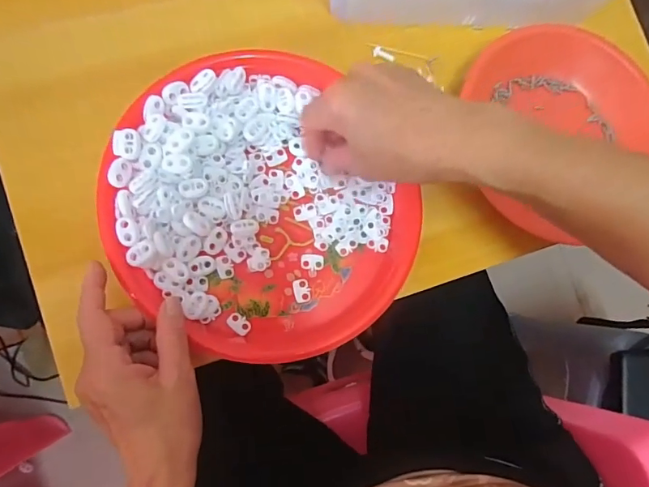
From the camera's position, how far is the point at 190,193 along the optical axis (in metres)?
0.346

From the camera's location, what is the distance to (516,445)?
437 mm

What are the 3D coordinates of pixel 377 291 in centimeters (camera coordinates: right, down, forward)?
(4.2, 3.9, 35.9)

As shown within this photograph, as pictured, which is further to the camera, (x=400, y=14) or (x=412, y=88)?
(x=400, y=14)

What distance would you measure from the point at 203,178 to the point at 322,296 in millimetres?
130

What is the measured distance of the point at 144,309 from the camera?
319mm

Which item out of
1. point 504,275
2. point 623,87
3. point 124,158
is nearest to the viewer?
point 124,158

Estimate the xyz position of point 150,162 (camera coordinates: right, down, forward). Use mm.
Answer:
(-131, -59, 342)

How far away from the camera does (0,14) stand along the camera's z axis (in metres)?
0.400

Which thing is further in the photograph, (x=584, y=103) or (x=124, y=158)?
(x=584, y=103)

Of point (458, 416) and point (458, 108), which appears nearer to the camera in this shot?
point (458, 108)

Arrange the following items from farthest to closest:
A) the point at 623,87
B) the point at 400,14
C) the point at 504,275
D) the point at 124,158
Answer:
the point at 504,275 > the point at 400,14 > the point at 623,87 > the point at 124,158

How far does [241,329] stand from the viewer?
13.66 inches

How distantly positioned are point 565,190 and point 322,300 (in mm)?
188

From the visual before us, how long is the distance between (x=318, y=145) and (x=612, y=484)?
16.30 inches

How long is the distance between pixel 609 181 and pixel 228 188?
25.3cm

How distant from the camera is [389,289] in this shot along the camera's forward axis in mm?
356

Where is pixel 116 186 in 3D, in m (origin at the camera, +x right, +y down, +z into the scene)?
(-0.151, -0.040, 0.328)

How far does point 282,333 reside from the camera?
35.1 centimetres

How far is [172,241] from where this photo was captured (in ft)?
1.121

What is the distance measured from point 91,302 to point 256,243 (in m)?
0.128

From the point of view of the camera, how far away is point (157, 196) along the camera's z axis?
13.12 inches
